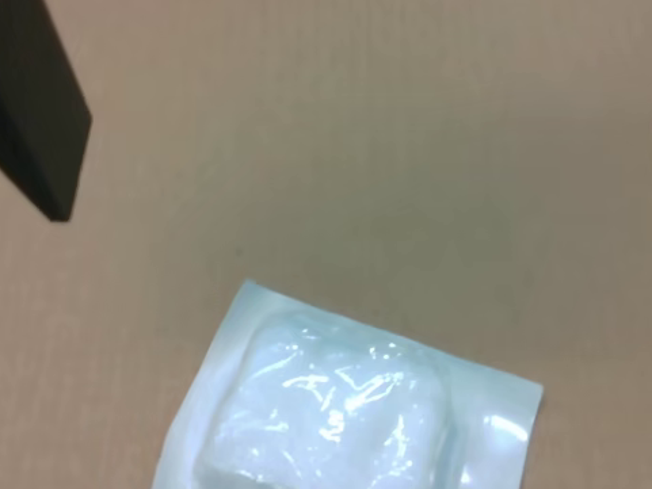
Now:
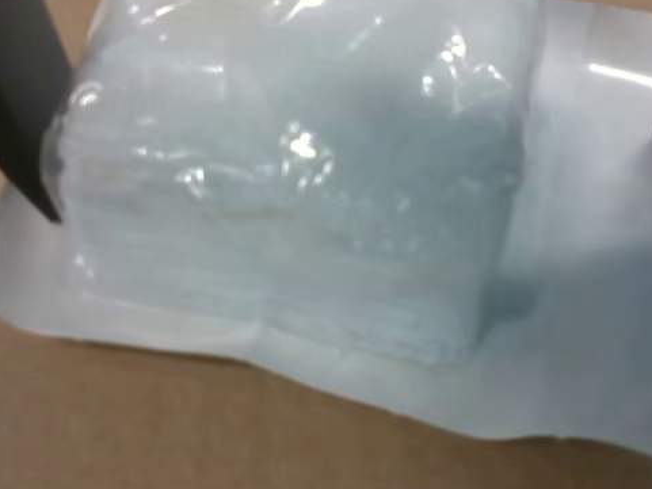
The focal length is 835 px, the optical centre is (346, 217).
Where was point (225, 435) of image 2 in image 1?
out of view
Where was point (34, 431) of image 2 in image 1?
out of view
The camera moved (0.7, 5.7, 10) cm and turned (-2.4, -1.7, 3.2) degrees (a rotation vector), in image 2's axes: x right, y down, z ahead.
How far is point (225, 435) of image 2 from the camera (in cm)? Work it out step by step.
Same point in image 1: out of view, so can't triangulate
Depth by eye: about 10.3 cm
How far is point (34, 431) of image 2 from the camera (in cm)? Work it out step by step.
Same point in image 1: out of view, so can't triangulate
Depth by eye: about 10.3 cm
